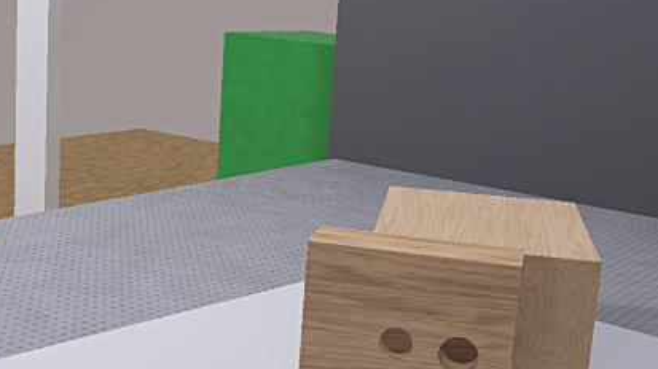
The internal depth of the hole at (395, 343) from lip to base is 1.4 cm.
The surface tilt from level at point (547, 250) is 2°.
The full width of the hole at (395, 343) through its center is 2.4 cm.
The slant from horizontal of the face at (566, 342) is 90°.
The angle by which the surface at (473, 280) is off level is 90°.
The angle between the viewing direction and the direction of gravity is 79°.
